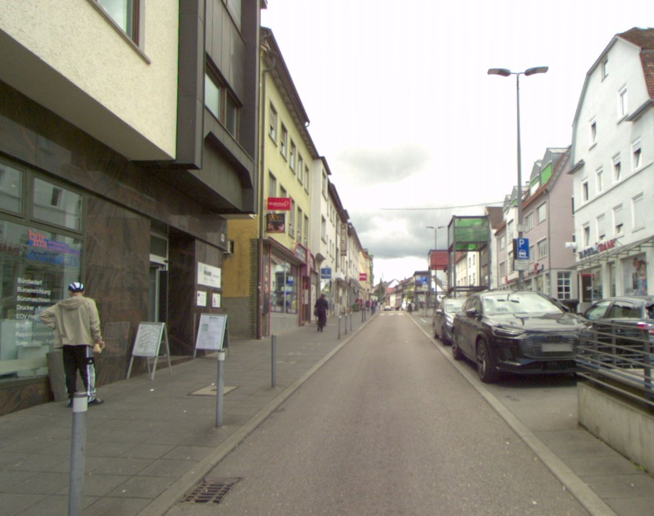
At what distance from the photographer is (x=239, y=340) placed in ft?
51.2

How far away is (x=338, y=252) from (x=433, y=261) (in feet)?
26.4

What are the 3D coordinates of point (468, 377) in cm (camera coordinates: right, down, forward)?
(287, 239, 839)

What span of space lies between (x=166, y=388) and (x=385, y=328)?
1681cm

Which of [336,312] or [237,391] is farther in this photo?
[336,312]

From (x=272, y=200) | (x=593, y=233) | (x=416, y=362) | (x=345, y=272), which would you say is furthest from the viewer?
(x=345, y=272)

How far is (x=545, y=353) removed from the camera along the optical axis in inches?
251

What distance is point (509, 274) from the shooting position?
1675 inches

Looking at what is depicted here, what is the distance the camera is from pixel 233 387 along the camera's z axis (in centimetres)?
832

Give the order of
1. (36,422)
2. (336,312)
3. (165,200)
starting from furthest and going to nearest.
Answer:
(336,312)
(165,200)
(36,422)

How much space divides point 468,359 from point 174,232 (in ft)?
22.2

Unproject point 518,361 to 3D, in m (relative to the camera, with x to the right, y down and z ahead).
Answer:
(2.99, 1.59, 6.39)

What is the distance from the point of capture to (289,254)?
19061mm

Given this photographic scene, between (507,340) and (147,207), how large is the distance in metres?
7.07

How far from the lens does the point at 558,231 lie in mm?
32653

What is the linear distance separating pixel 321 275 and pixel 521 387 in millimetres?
21838

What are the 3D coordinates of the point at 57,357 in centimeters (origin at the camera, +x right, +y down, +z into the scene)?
(-345, 132, 619)

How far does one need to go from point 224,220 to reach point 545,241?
3038cm

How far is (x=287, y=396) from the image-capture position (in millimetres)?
7538

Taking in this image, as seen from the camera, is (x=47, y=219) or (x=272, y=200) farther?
(x=272, y=200)

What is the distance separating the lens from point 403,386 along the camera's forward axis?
26.1 ft

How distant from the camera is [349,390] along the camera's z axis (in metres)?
7.96
